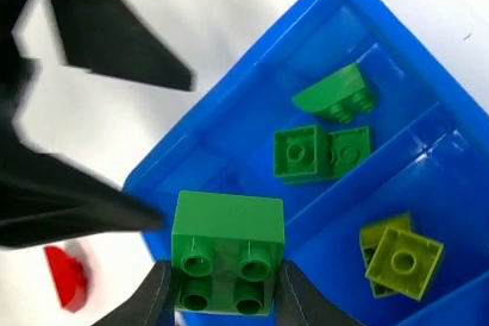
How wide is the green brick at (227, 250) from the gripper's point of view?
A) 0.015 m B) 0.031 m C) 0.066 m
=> B) 0.031 m
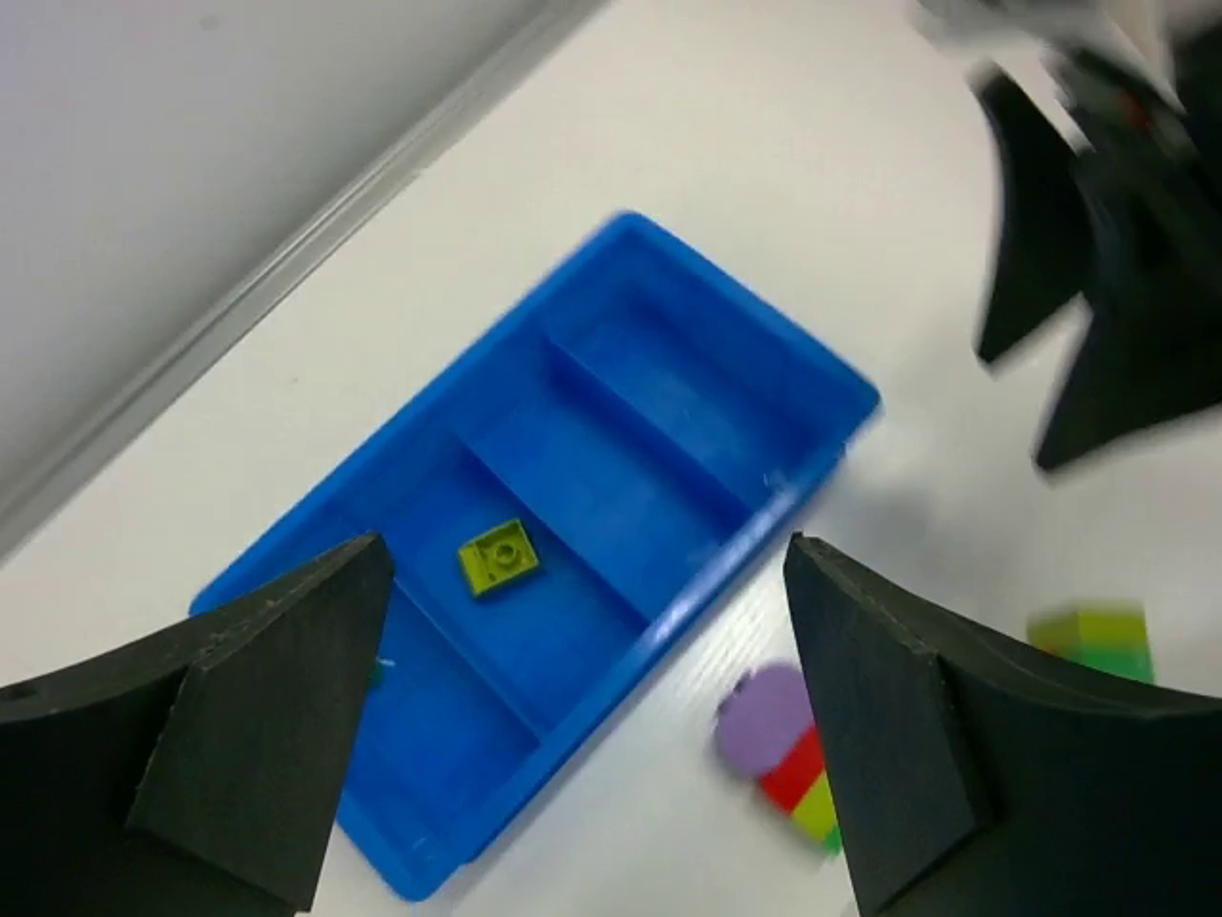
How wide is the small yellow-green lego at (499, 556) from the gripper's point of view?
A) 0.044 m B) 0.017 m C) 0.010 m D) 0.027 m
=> A) 0.044 m
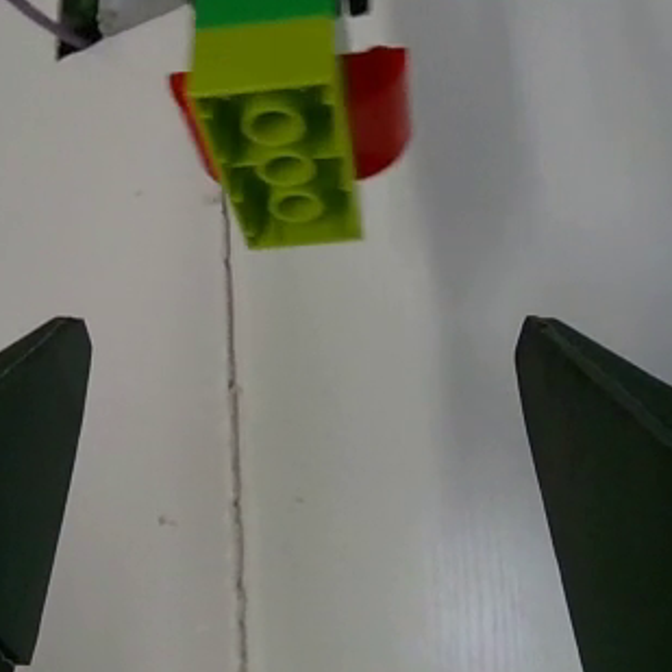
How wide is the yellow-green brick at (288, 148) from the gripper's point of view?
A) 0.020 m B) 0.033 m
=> B) 0.033 m
